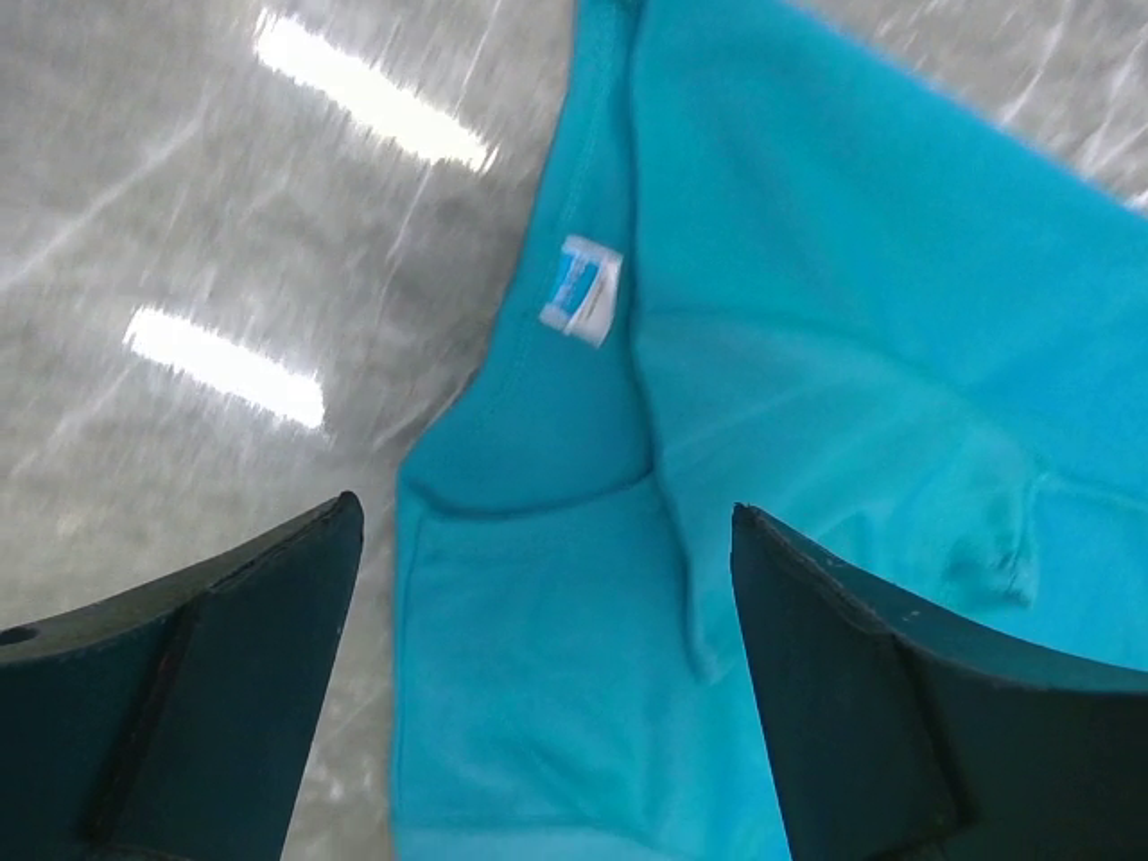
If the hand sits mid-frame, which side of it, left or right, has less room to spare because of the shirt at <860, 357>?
Right

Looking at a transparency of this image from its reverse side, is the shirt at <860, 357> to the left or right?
Left

